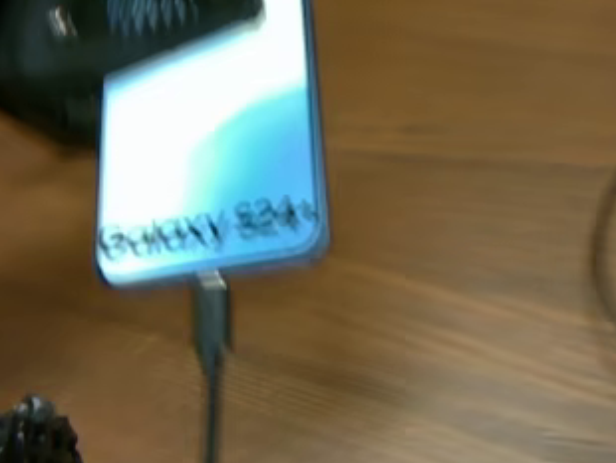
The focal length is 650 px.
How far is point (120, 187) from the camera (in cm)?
21.0
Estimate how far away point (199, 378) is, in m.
0.405
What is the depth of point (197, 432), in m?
0.389
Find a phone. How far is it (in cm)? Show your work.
Position in the image: (213, 173)
Edges: (117, 72), (313, 56)
Size in the image = √((313 − 117)² + (72 − 56)²) = 197 px
Actual size ≈ 6.7 cm
Distance from the camera = focal length × actual size ÷ size in the image = 650 × 6.7 ÷ 197 = 22.1 cm
